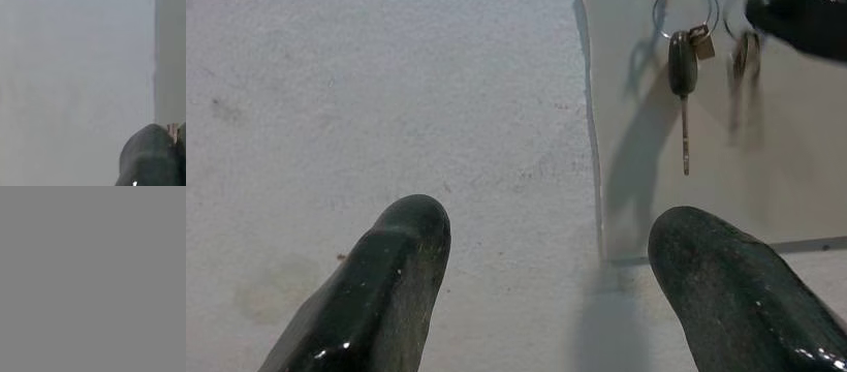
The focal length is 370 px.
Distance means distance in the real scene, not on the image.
Please give distance of point (x=27, y=2) from point (x=149, y=140).

Roughly 0.253 metres.

Please give distance of point (x=111, y=94) from point (x=82, y=78).

Roughly 0.035 metres.

Please give distance of point (x=132, y=72) from point (x=82, y=132).

Roughly 0.067 metres.

